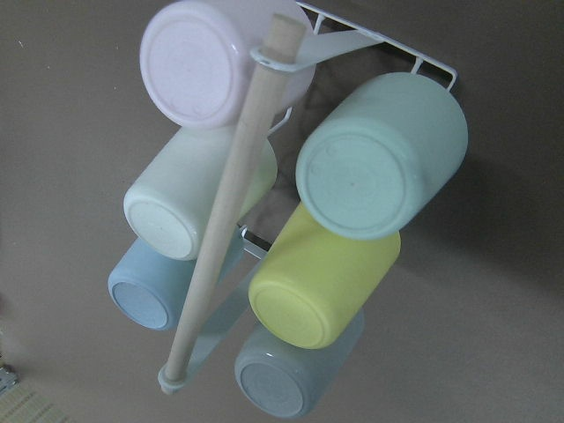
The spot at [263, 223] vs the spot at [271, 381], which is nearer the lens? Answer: the spot at [271, 381]
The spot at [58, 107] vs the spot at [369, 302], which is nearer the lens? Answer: the spot at [369, 302]
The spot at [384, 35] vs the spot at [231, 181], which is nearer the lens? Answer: the spot at [231, 181]
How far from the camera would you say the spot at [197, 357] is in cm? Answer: 29 centimetres
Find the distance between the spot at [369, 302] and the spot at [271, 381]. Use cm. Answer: 17 centimetres
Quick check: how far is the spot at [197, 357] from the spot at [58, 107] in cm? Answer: 34 centimetres
